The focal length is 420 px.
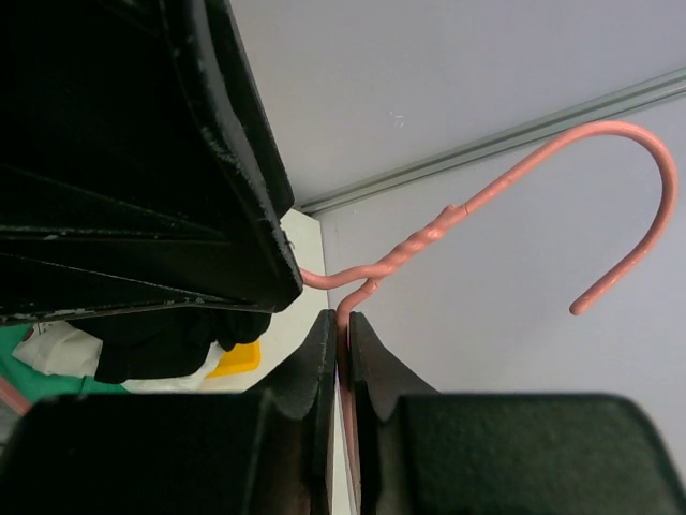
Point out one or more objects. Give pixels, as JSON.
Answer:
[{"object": "hook", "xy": [669, 193]}]

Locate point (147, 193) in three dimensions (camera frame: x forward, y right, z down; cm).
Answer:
(7.0, -3.4, -1.2)

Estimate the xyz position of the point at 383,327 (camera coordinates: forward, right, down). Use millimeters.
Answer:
(819, 70, 127)

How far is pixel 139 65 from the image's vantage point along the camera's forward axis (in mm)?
50

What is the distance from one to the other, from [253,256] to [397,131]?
0.653 m

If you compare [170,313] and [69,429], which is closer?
[69,429]

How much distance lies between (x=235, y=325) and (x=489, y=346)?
1.569 feet

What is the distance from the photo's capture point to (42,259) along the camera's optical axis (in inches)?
2.97

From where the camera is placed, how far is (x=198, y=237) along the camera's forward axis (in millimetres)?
81

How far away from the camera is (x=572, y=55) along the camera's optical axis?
0.564 meters

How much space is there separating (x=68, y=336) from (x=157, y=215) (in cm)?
30.3

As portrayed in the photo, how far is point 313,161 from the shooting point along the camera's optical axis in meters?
0.766

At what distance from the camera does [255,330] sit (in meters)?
0.404

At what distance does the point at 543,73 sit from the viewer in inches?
23.40

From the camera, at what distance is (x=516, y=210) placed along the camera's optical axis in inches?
28.55

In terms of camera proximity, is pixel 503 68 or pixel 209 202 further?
pixel 503 68

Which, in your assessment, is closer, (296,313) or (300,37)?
(300,37)

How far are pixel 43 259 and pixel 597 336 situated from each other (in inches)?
28.31
